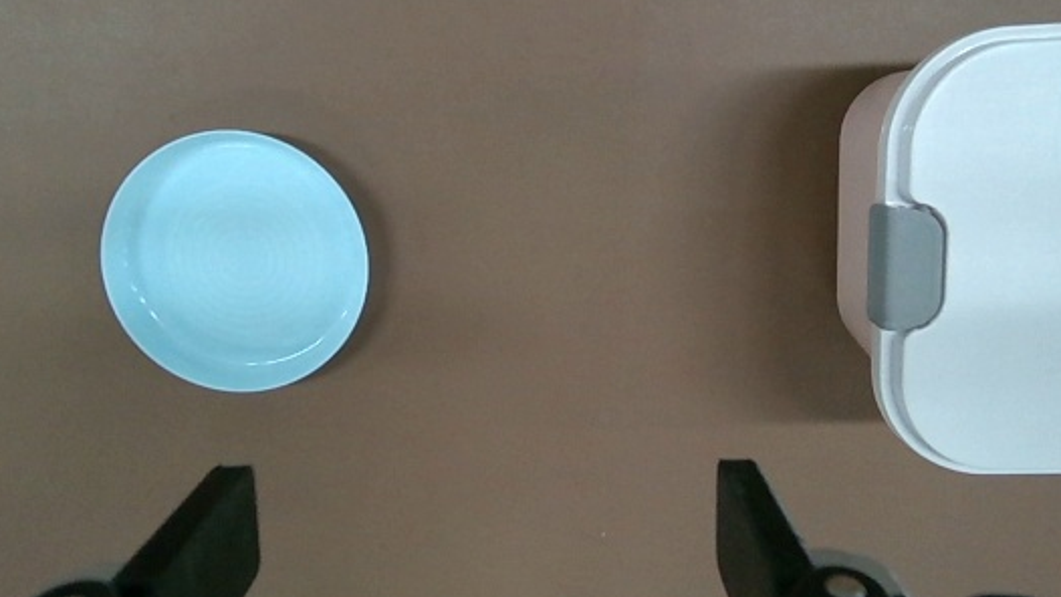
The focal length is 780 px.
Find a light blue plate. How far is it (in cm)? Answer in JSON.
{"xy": [232, 247], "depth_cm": 55.2}
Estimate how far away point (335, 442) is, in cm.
57.7
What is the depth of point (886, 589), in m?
0.103
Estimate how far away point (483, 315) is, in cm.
56.1
